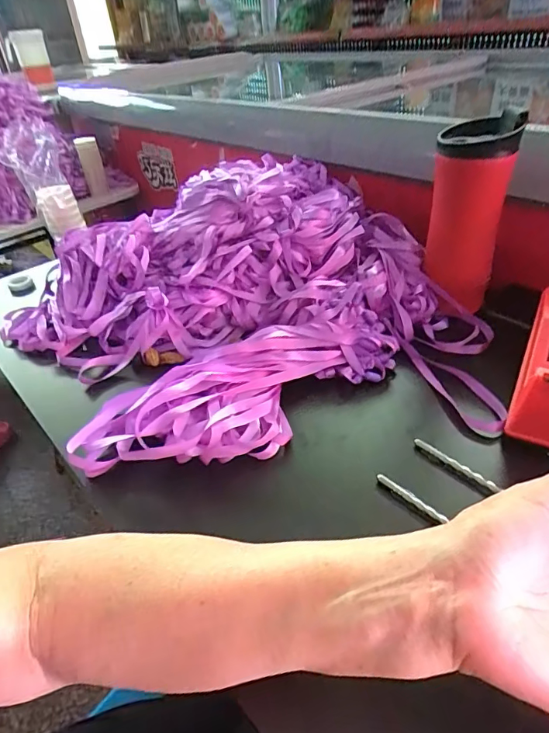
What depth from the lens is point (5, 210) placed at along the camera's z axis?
1.12 metres

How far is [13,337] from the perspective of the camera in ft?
1.89

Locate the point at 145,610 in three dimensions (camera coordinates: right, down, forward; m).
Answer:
(-0.066, 0.125, 0.235)

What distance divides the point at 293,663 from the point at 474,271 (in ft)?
1.45

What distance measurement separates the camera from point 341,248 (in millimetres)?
520

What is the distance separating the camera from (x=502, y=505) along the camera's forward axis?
0.22 metres

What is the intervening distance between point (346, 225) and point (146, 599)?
44.7 cm

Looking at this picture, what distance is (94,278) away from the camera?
0.58 meters

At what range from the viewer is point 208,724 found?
1.302ft

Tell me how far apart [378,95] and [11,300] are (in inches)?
36.74

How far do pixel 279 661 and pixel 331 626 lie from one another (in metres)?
0.03

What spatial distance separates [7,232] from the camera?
1.07 metres

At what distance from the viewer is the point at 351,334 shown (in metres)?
0.46

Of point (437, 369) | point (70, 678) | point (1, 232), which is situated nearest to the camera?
point (70, 678)

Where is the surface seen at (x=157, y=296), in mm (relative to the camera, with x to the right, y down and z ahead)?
(-125, -75, 494)

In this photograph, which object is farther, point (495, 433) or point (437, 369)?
point (437, 369)

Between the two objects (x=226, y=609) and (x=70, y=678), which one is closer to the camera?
(x=226, y=609)

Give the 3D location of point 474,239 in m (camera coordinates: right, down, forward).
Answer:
(0.214, -0.136, 0.491)

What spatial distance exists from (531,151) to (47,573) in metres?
0.55

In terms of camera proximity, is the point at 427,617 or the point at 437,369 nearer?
the point at 427,617

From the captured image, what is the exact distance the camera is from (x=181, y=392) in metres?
0.40

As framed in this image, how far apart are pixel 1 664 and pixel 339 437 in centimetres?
27.1

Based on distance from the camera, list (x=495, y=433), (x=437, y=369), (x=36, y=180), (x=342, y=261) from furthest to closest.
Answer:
(x=36, y=180)
(x=342, y=261)
(x=437, y=369)
(x=495, y=433)
